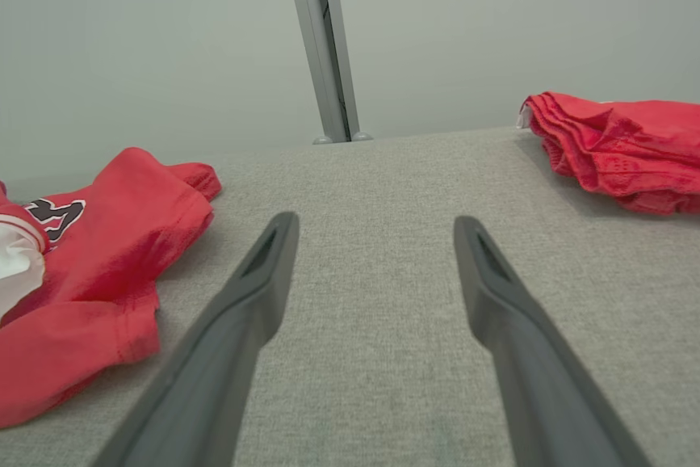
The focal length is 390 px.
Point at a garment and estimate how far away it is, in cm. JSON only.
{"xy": [76, 272], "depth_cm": 20.2}
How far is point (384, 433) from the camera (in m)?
0.15
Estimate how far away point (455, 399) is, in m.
0.16
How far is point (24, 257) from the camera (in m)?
0.21
